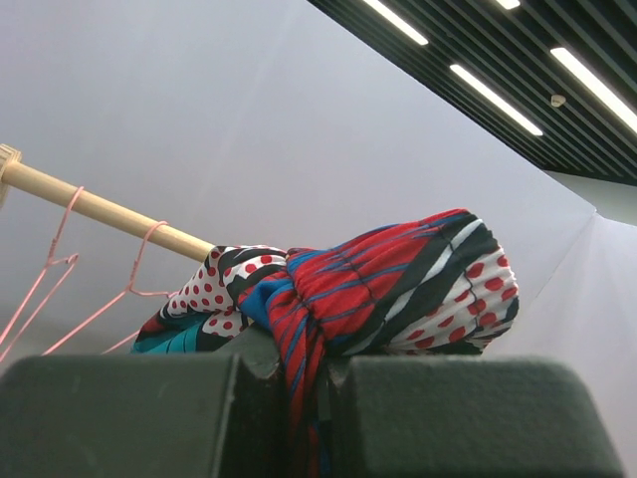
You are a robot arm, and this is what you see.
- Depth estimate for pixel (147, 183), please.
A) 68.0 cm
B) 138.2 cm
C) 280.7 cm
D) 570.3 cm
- A
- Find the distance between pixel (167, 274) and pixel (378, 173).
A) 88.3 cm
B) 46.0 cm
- B
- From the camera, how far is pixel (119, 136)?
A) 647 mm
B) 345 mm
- A
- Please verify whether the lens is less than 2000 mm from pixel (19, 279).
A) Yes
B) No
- A
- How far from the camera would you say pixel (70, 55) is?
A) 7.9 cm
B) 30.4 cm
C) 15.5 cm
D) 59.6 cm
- D
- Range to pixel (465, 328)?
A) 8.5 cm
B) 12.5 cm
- A
